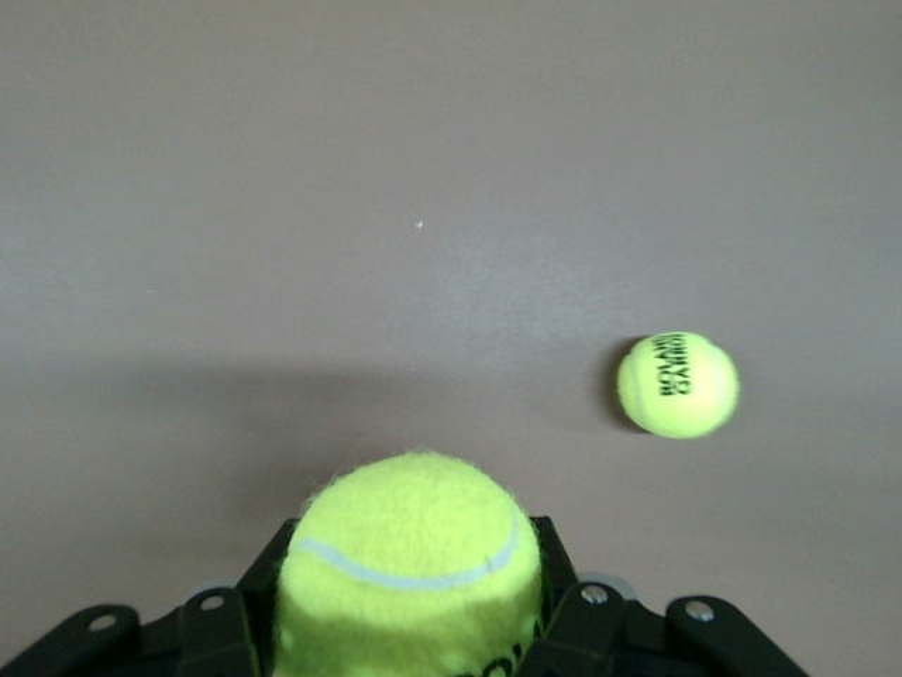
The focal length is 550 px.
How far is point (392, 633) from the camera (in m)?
0.10
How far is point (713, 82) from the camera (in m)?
0.37
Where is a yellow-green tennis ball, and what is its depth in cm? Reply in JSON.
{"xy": [412, 571], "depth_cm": 10.7}
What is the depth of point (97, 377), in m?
0.35
